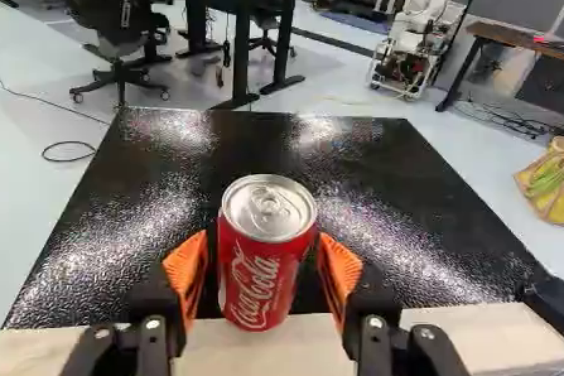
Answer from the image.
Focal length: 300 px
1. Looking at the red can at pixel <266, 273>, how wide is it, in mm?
52
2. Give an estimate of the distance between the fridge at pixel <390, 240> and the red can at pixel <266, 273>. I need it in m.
0.183
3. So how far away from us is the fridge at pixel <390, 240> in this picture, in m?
0.302
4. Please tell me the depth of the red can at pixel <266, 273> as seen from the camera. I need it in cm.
16.8
